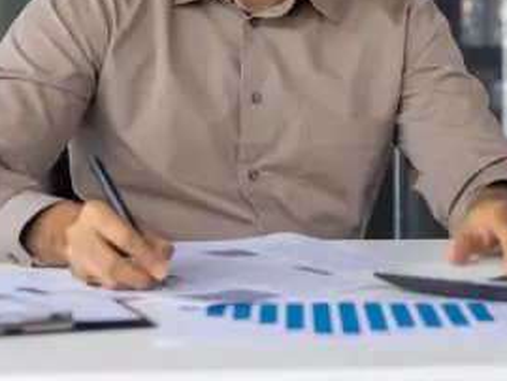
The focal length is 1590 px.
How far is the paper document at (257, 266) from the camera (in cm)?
162.0
